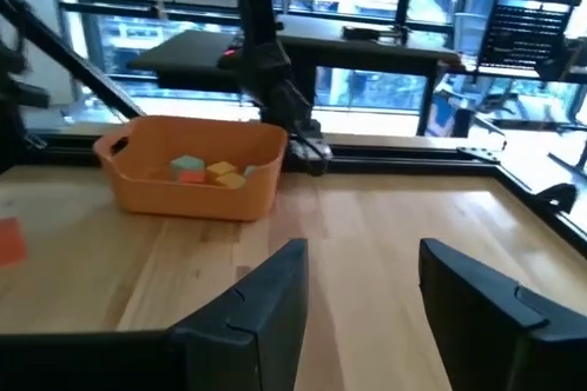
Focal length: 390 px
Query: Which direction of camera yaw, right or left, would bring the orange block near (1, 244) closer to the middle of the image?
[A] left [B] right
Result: A
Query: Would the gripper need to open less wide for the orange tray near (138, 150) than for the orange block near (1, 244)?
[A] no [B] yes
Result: A
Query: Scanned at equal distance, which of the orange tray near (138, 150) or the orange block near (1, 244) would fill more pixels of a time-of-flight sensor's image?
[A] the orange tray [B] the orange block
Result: A
